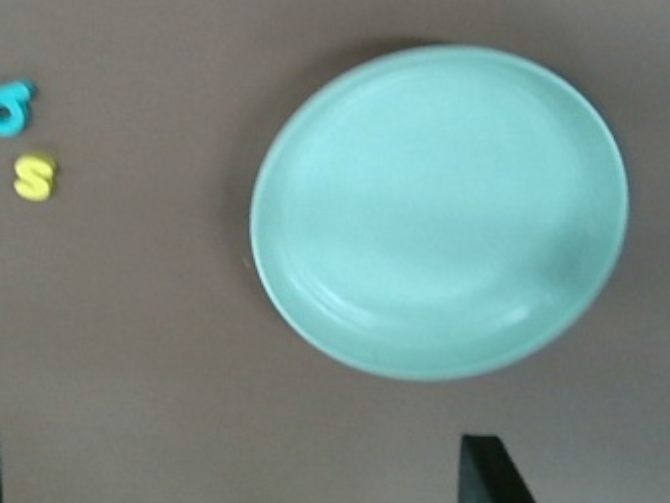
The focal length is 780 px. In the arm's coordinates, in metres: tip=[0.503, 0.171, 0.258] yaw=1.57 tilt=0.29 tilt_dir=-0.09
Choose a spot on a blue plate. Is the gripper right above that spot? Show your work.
Blue plate: pixel (441, 194)
Where the gripper would land: (274, 80)
Gap right in the image ≈ 0.090 m
Gap up in the image ≈ -0.064 m
Image right, in the arm's axes = (cos(yaw), sin(yaw)) = (cos(1.57), sin(1.57)) = (0.001, 1.000)
Image up, in the arm's axes = (-sin(yaw), cos(yaw)) = (-1.000, 0.001)
Move = gap right × image right + gap up × image up = 0.090 × (0.001, 1.000) + (-0.064) × (-1.000, 0.001) = (0.064, 0.090) m
New position = tip + move = (0.503, 0.171) + (0.064, 0.090) = (0.567, 0.261) m
Distance to move = √(0.064² + 0.090²) = 0.110 m
Lined up (within 0.02 m)? 0.110 ≥ 0.02, so no
